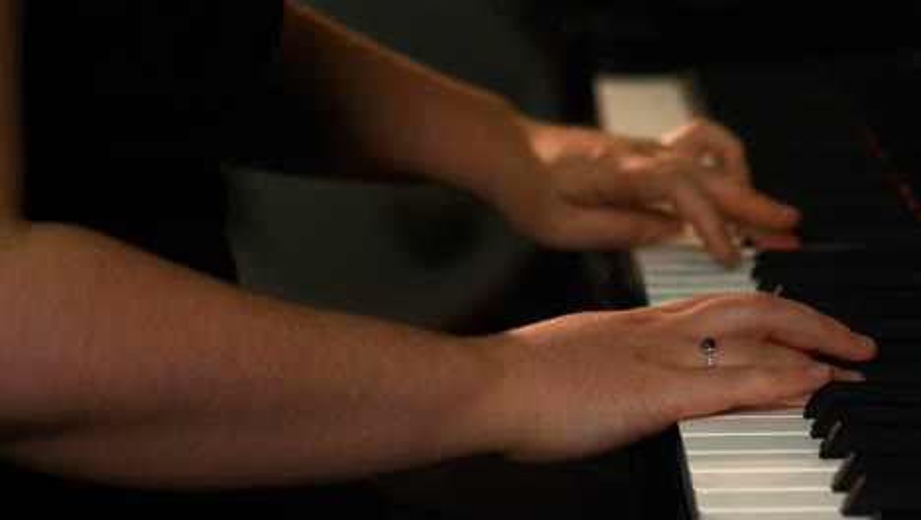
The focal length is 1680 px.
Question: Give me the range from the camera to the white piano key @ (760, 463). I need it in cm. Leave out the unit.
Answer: 57.8

